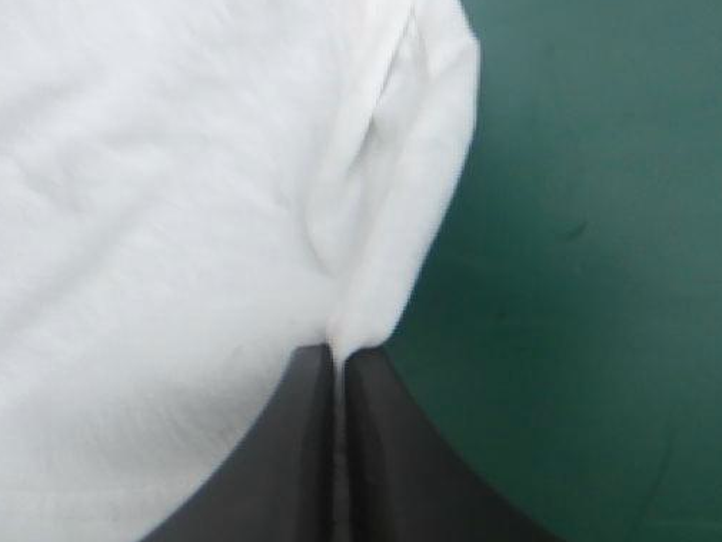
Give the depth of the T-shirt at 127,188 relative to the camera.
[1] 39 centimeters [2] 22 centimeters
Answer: 2
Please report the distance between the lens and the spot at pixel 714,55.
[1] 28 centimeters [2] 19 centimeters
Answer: 2
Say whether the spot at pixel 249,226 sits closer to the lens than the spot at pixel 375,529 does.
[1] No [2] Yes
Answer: 1
